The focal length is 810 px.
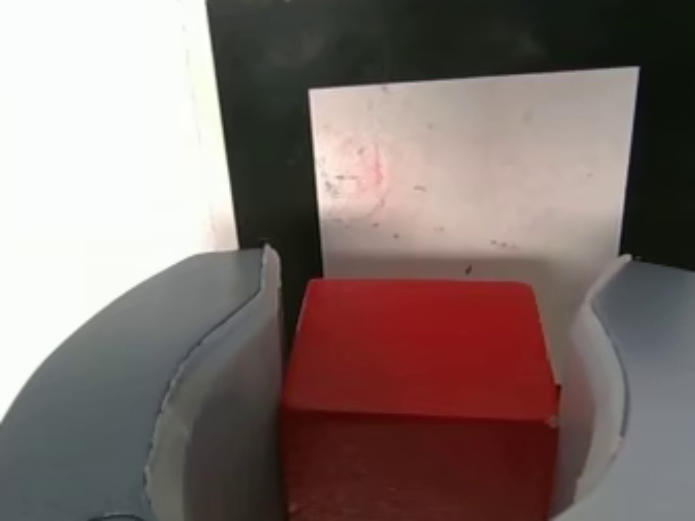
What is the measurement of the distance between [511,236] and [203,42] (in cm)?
7.3

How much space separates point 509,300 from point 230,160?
0.066 meters

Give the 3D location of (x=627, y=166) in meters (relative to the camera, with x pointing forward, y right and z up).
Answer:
(0.164, 0.054, 0.018)

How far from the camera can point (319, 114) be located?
16.3 centimetres

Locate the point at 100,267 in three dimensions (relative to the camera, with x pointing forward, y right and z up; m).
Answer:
(0.180, -0.056, -0.002)

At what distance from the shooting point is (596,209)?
169 mm

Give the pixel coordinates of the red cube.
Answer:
(420, 426)

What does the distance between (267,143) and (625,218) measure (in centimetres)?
7.4

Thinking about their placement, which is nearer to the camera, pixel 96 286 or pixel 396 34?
pixel 396 34

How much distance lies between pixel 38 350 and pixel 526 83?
4.97 inches

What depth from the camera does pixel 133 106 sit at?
0.164m

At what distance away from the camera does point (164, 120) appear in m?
0.165

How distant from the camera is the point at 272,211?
172 mm

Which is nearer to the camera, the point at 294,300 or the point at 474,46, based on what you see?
the point at 474,46

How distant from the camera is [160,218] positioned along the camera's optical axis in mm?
174

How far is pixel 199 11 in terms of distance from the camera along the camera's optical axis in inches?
6.14

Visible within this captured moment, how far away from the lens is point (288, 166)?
0.551ft
